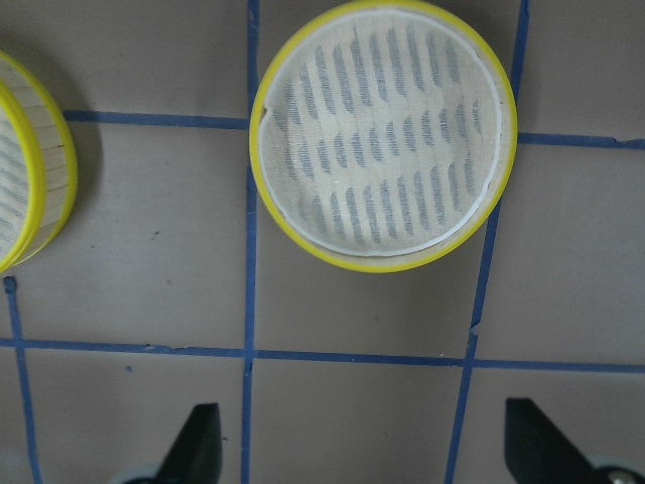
> What depth does the camera see the spot at pixel [276, 249] at?
About 47.2 cm from the camera.
> Give the depth of the spot at pixel [343, 87] relative to the camera.
40.7 cm or so.
> Check which of the spot at pixel [12, 329] and the spot at pixel [630, 50] is farther from the camera.
The spot at pixel [12, 329] is deeper.
